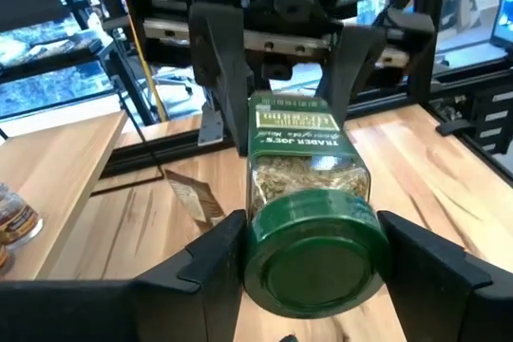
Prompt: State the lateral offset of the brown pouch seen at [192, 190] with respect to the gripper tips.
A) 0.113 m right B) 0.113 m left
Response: B

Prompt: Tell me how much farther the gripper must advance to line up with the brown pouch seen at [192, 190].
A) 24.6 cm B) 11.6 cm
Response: A

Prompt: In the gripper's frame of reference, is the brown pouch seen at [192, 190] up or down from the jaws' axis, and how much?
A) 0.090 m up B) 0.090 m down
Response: B

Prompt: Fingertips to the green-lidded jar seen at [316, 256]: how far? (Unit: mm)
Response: 24 mm.

